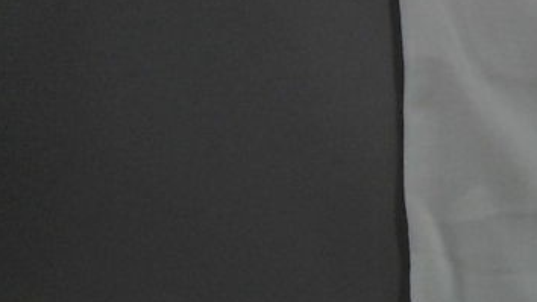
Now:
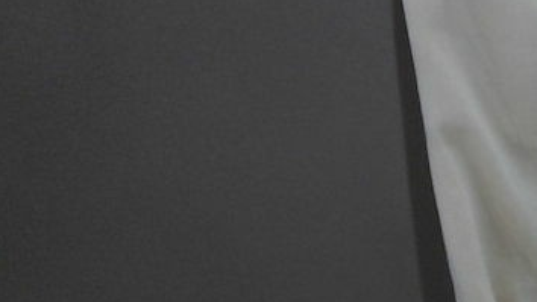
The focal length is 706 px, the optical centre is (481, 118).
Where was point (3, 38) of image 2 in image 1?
out of view
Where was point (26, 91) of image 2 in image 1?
[31, 10]
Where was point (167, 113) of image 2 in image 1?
[166, 34]
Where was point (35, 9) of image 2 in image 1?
out of view
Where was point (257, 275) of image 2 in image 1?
[248, 192]
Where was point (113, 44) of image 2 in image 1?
out of view
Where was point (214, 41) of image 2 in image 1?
out of view
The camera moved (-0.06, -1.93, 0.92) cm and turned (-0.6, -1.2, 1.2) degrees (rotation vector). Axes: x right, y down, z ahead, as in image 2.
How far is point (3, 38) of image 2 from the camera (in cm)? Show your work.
In image 1: out of view, so can't triangulate
Estimated depth ≈ 15.8 cm
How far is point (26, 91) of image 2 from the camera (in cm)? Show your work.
In image 1: (31, 10)
Lens distortion: small
Corrected for the turn = (31, 10) rotated by (0.6, 1.2, -1.2) degrees = (49, 13)
Parallax in y = 13 − 91 = -78 px
Pixels from centre = 13 − 118 = -105 px
Depth = (focal length × move down − pixels from centre × move ahead) ÷ parallax = (706 × (-1.93) − (-105) × 0.92) ÷ (-78) = (-1362.58 − (-96.6)) ÷ (-78) = -1265.98 ÷ (-78) = 16.2 cm
